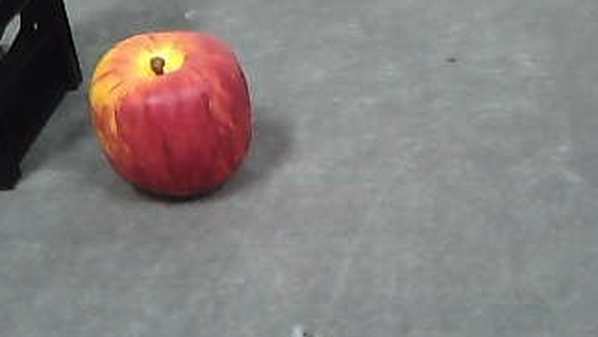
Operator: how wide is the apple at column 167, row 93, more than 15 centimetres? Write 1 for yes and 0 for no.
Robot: 0
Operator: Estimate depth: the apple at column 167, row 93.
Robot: 34.7 centimetres
